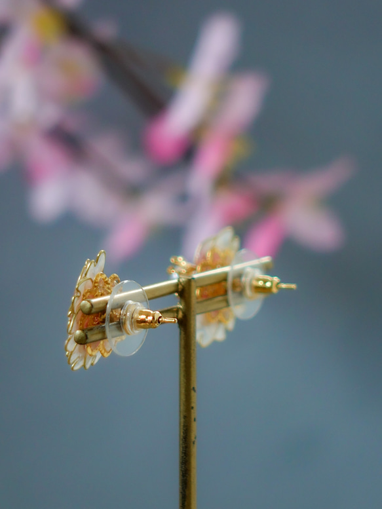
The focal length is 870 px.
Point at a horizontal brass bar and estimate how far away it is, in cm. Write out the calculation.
Pixel: (170, 286)
Opposite edges: (80, 308), (270, 260)
Size in pixels = sqrt((270 - 80)^2 + (308 - 260)^2) = 196 px
Real size ≈ 3.0 cm
Depth = focal length * real size / size in pixels = 870 * 3.0 / 196 = 13.3 cm
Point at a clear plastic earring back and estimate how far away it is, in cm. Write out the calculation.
Pixel: (126, 322)
Opposite edges: (123, 356), (128, 280)
Size in pixels = sqrt((128 - 123)^2 + (356 - 280)^2) = 76 px
Real size ≈ 1.1 cm
Depth = focal length * real size / size in pixels = 870 * 1.1 / 76 = 12.6 cm
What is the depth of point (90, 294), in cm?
12.2
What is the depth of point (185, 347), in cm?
13.6
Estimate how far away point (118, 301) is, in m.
0.121
